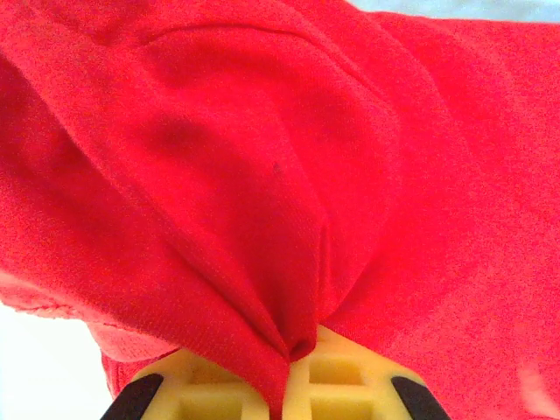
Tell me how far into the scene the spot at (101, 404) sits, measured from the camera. 29.6 cm
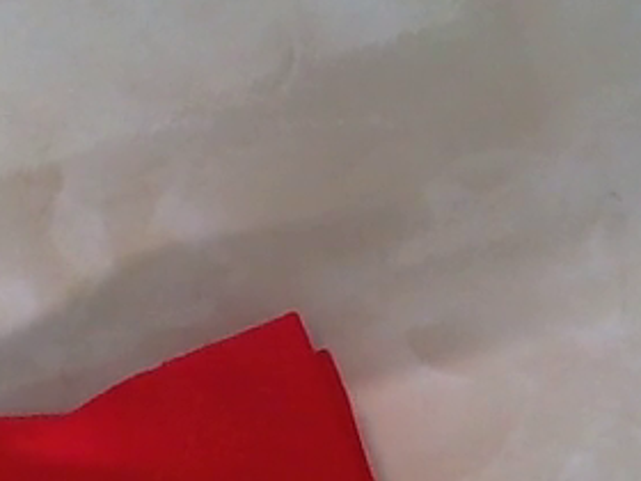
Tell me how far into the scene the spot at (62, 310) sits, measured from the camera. 13.9 cm
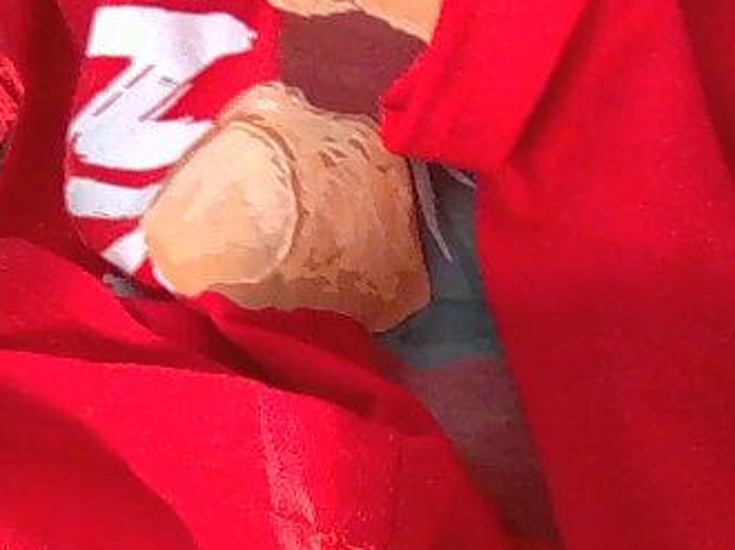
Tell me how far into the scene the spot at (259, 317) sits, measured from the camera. 16.2 cm
